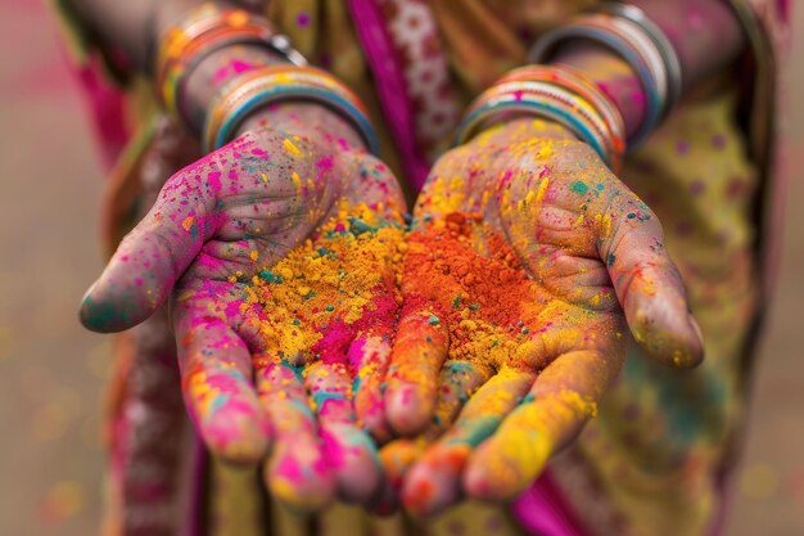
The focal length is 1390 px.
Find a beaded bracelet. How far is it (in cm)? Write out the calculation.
Location: (279, 90)
Edge pixels: (211, 103), (357, 98)
Apparent span = sqrt((357 - 211)^2 + (103 - 98)^2) = 146 px
Actual span: about 5.6 cm
Depth = focal length * actual span / apparent span = 1390 * 5.6 / 146 = 53.3 cm
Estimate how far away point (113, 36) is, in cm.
61.3
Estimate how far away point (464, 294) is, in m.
0.48
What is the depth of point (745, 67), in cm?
61.1
